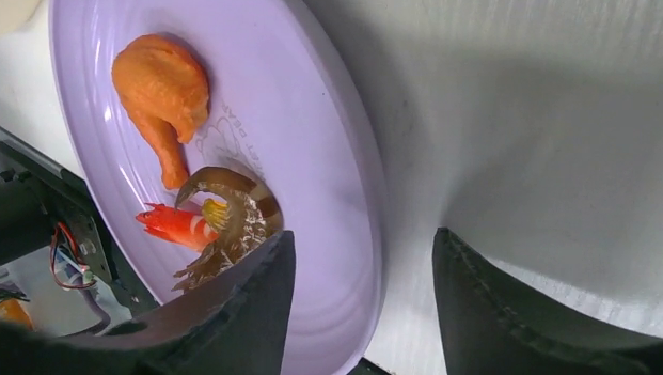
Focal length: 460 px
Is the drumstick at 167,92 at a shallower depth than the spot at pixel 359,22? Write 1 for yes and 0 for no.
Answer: 0
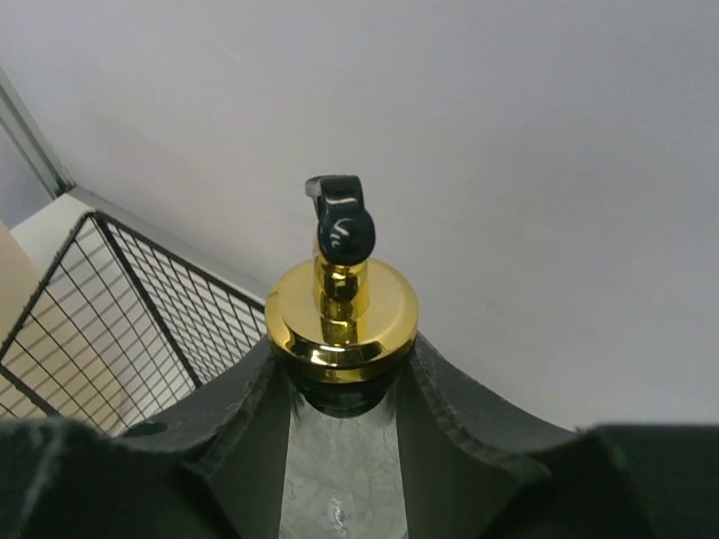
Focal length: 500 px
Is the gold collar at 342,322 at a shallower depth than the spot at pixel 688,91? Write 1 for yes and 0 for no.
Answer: 1
